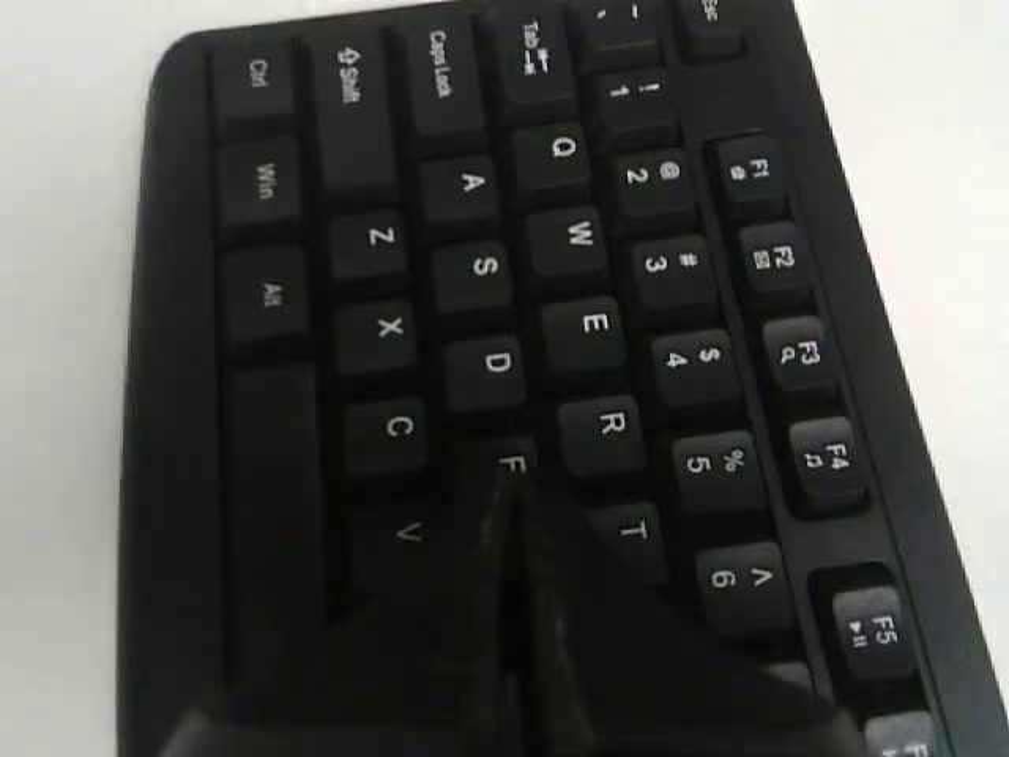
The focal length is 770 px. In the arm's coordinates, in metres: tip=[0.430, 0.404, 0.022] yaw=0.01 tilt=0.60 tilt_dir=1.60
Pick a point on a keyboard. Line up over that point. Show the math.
Keyboard: at (475, 268)
Going straight down, the gripper lands at: (511, 563)
Error right in the picture: about -0.007 m
Error up in the picture: about 0.053 m
Picture right, in the arm's axes = (cos(yaw), sin(yaw)) = (cos(0.01), sin(0.01)) = (1.000, 0.010)
Picture up, in the arm's axes = (-sin(yaw), cos(yaw)) = (-0.010, 1.000)
Move = error right * picture right + error up * picture up = -0.007 * (1.000, 0.010) + 0.053 * (-0.010, 1.000) = (-0.008, 0.053) m
New position = tip + move = (0.430, 0.404) + (-0.008, 0.053) = (0.422, 0.457) m
Length of the move = sqrt((-0.008)^2 + 0.053^2) = 0.054 m
Lined up before moving (within 0.02 m)? 0.054 >= 0.02, so no
